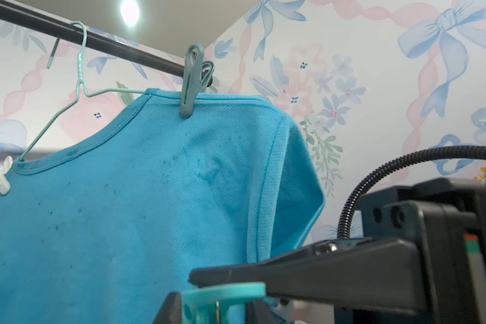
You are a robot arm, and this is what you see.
the teal clothespin @ x=201, y=321 horizontal offset from tool tip: 4 millimeters to the left.
sensor-to-teal clothespin @ x=201, y=321 distance: 91 millimeters.
gripper line to the teal clothespin @ x=201, y=321, vertical (wrist cam): 2 millimeters down.
